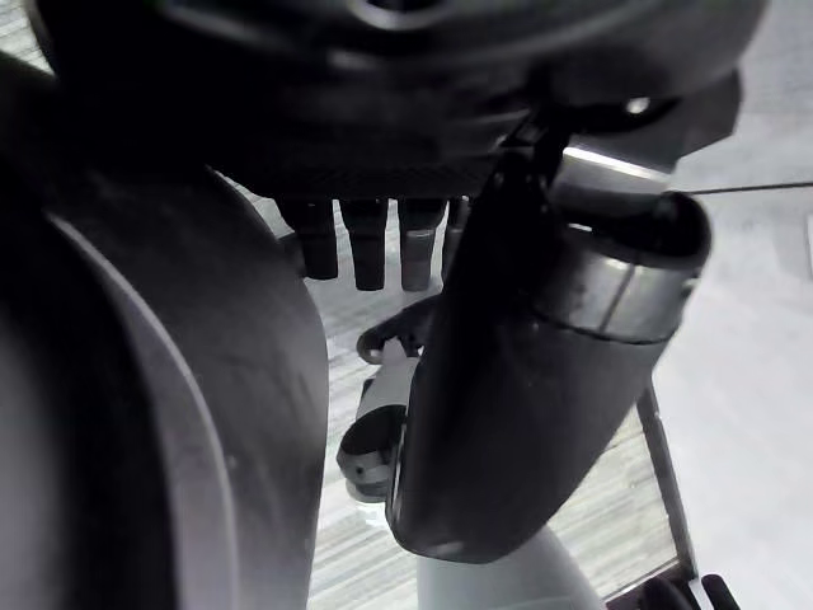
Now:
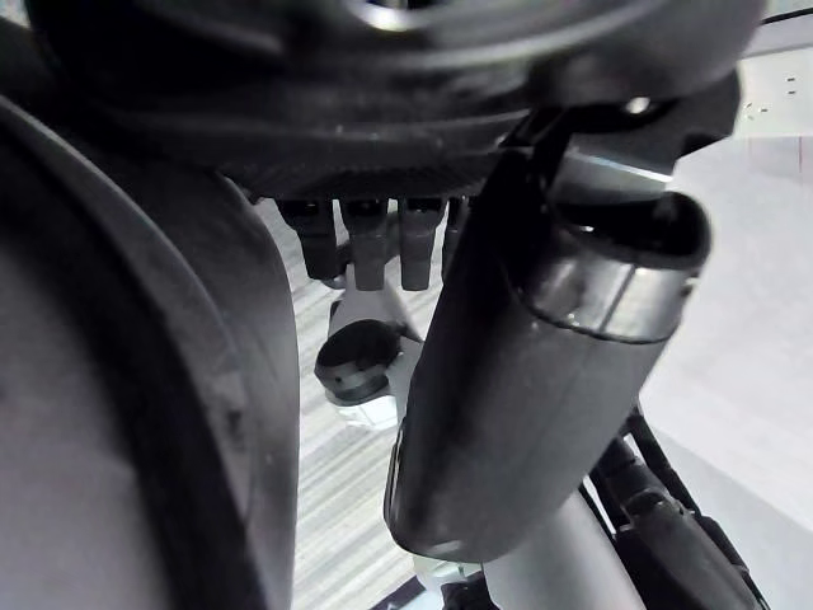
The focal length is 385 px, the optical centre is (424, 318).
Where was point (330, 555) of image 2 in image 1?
out of view
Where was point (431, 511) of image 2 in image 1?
on the gripper
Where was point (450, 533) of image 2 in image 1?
on the gripper
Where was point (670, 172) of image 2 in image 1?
on the gripper
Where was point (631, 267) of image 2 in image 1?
on the gripper
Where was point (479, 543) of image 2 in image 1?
on the gripper
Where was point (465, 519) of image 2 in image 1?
on the gripper
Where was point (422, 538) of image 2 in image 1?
on the gripper
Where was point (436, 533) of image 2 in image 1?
on the gripper
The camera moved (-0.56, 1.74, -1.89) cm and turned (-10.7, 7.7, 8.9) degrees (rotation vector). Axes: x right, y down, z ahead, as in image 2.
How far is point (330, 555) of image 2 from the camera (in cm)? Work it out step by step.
Match in image 1: out of view, so can't triangulate
Estimated depth ≈ 94.2 cm
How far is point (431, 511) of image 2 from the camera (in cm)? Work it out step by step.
Match in image 1: it moves with the camera, so can't triangulate
Estimated depth ≈ 7.5 cm
